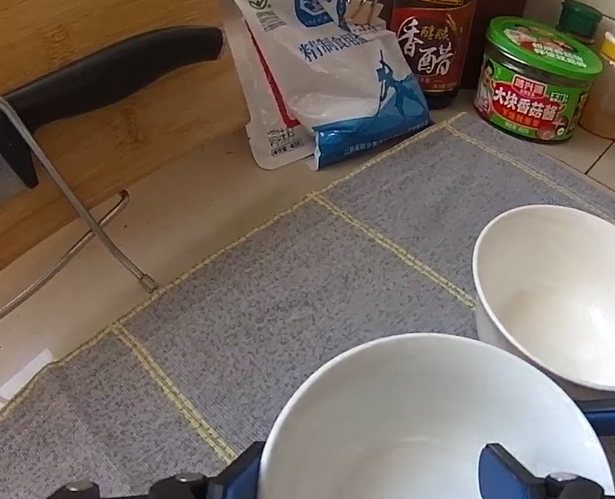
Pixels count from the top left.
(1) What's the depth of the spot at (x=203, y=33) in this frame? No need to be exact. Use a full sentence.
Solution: The spot at (x=203, y=33) sits 10 inches from the camera.
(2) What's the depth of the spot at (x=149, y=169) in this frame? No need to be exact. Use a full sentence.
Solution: The spot at (x=149, y=169) sits 10 inches from the camera.
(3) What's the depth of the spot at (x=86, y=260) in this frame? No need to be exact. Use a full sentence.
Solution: The spot at (x=86, y=260) sits 11 inches from the camera.
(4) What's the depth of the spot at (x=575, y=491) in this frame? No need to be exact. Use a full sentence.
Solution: The spot at (x=575, y=491) sits 3 inches from the camera.
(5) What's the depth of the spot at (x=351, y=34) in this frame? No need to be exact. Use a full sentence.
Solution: The spot at (x=351, y=34) sits 14 inches from the camera.
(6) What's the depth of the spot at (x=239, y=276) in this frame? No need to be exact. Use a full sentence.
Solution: The spot at (x=239, y=276) sits 11 inches from the camera.
